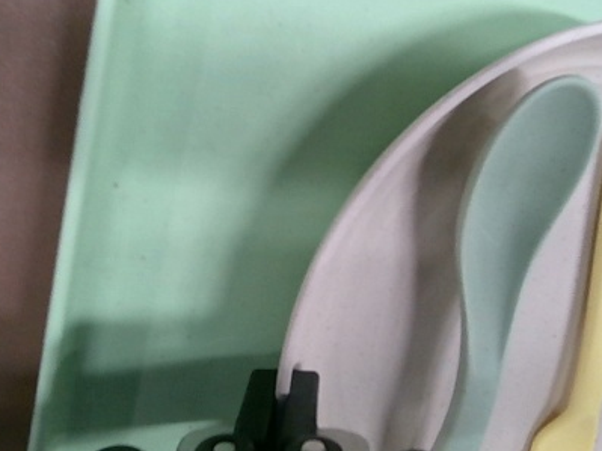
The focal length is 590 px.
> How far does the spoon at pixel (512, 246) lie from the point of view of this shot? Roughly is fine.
Around 160 mm.
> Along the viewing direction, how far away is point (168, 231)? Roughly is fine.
Roughly 142 mm.
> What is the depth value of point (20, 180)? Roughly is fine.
Estimated at 128 mm.
